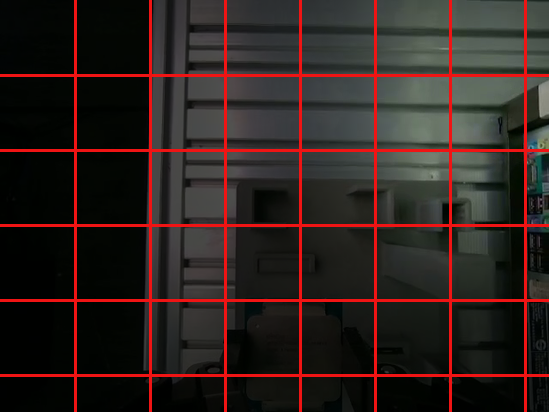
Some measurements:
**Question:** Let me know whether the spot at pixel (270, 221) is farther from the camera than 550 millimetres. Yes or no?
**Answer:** no

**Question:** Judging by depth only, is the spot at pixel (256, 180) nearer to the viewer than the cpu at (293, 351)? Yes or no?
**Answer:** no

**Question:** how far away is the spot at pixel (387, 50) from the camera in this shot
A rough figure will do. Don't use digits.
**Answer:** three hundred forty-seven millimetres

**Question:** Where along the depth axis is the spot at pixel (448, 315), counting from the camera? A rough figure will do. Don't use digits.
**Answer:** three hundred thirty-one millimetres

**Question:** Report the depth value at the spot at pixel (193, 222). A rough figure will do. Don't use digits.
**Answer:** three hundred forty-one millimetres

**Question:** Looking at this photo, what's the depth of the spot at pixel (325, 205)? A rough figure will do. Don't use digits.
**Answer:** three hundred thirty-four millimetres

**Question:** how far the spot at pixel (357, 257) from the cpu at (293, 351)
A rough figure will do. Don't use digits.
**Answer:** one hundred ninety-five millimetres

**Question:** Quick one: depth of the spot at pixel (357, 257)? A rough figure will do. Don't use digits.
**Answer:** three hundred thirty-one millimetres

